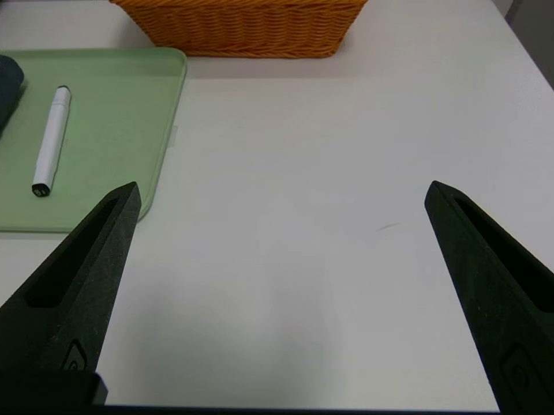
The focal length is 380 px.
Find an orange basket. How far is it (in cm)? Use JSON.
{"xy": [212, 27], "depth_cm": 41.4}
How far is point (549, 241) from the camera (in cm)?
28.4
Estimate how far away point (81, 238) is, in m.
0.093
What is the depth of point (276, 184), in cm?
33.1
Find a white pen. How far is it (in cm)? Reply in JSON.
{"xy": [50, 150], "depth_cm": 34.7}
